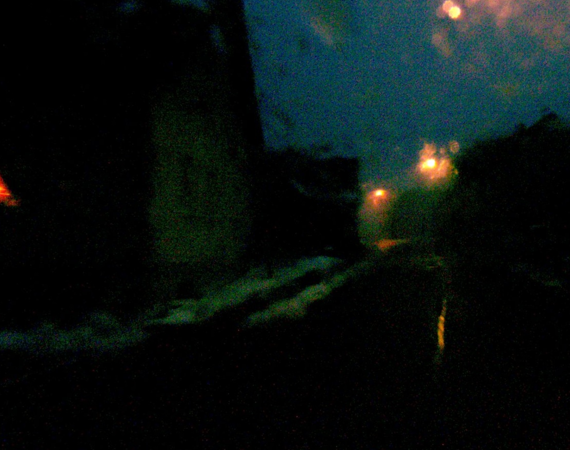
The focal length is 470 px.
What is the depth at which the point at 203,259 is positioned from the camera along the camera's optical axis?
44.0ft

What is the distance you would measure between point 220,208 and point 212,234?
3.78 feet

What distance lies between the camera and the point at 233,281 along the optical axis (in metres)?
15.9

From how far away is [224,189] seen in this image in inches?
619

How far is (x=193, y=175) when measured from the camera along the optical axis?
502 inches

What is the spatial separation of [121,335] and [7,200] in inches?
135

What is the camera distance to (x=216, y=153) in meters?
14.8

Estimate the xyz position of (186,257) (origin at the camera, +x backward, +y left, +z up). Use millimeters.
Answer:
(-12135, 2207, -794)

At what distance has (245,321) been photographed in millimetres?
9724

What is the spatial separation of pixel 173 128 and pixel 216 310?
406cm

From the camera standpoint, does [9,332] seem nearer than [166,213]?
Yes

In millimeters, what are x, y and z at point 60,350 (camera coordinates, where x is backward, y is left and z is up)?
(-7517, 2972, -1751)

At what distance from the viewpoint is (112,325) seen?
937cm

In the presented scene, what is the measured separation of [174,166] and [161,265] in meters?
2.24

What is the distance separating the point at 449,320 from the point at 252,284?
25.4ft

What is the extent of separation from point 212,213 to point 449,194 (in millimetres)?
38997

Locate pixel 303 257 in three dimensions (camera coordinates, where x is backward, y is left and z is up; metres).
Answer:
(-21.34, -0.90, -1.47)

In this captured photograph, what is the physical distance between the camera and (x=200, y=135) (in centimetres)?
1318

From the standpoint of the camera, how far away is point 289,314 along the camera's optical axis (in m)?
9.47
